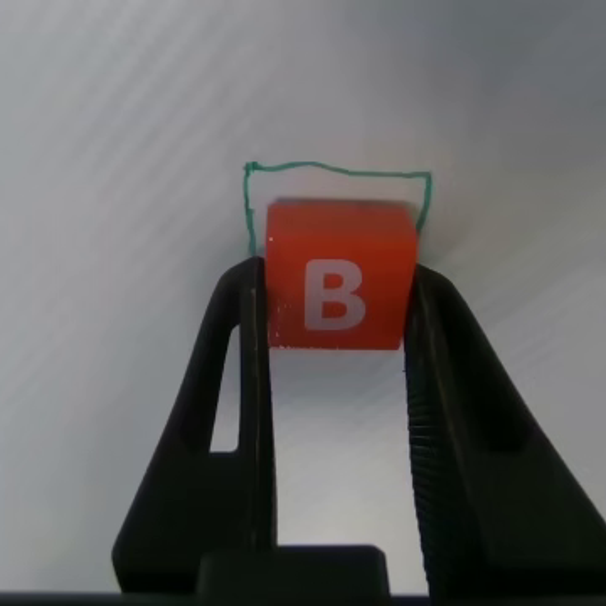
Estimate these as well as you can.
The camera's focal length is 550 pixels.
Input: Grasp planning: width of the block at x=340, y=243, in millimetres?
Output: About 30 millimeters.
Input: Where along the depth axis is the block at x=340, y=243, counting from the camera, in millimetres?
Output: About 109 millimeters.
